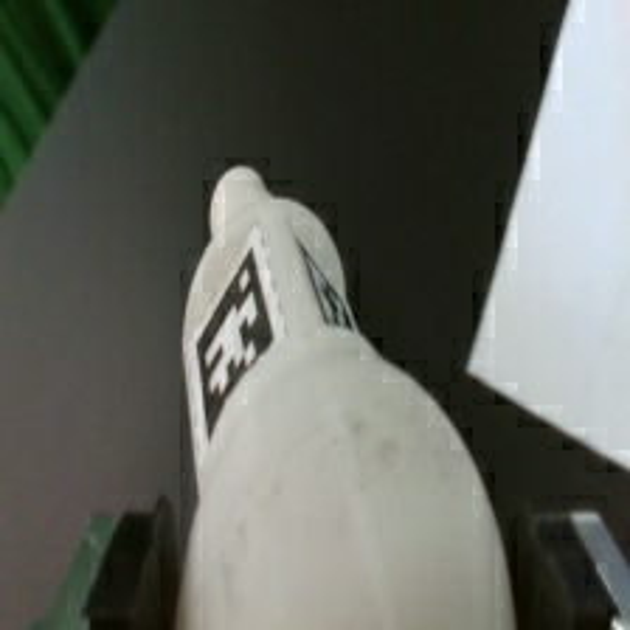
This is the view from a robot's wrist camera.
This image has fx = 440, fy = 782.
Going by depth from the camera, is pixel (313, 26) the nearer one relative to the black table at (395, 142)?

No.

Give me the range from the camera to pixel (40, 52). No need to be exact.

0.61 meters.

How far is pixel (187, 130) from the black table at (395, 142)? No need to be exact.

0.10 meters.

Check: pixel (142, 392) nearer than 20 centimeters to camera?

Yes.

